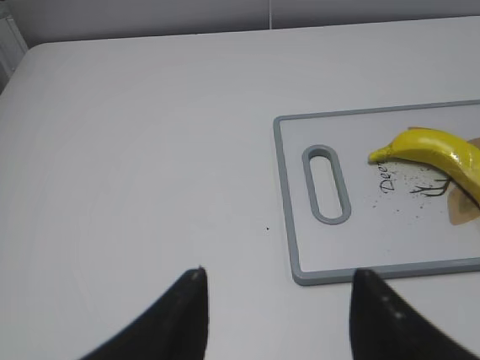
Input: What is the forward (approach-axis) distance from the jaw tips to the slot handle seen at 326,185, in centimeters?
Output: 31.6 cm
Input: Q: how far are the fingertips from the board seen at 290,212, in centimeters?
Output: 30.2 cm
Input: Does aligning the hand with the slot handle seen at 326,185 involve moving right?
Output: yes
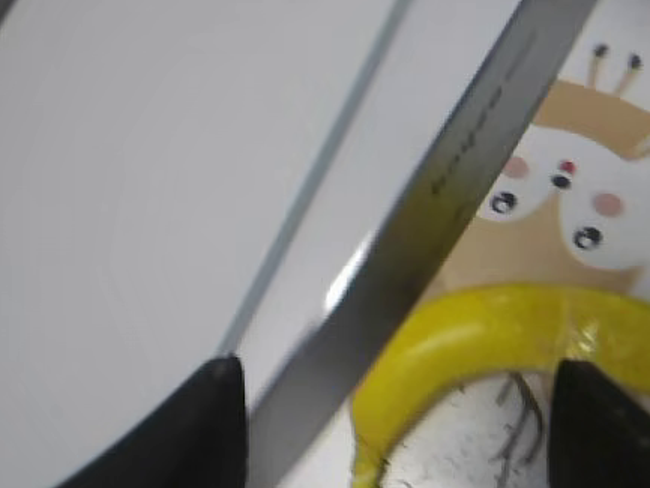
Input: What is the forward (approach-axis) distance from the jaw tips to the blade seen at 454,167, in centimeters?
Output: 23.3 cm
Input: Does aligning the hand with the blade seen at 454,167 involve moving right?
Output: yes
